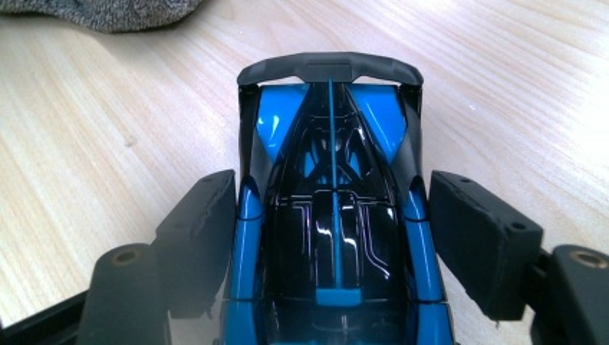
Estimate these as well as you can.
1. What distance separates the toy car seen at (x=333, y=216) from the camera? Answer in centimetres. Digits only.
8.0
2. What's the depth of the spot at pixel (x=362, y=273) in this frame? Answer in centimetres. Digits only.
7.6
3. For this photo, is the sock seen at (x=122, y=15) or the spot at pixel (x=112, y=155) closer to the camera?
spot at pixel (x=112, y=155)
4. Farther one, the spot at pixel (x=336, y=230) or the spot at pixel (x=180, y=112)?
spot at pixel (x=180, y=112)
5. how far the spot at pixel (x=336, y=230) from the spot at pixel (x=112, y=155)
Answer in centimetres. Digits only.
11.4
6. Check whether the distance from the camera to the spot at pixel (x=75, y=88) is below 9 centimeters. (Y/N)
N
